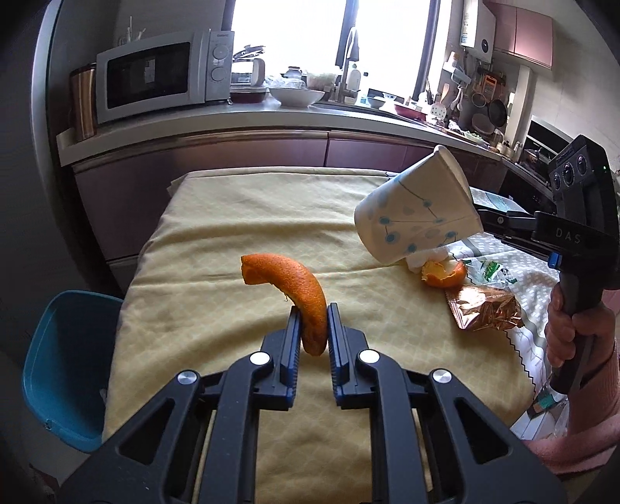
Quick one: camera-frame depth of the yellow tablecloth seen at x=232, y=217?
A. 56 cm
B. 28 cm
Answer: B. 28 cm
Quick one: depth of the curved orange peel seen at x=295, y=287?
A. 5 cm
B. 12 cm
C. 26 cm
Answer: B. 12 cm
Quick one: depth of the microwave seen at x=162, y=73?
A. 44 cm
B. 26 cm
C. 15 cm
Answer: A. 44 cm
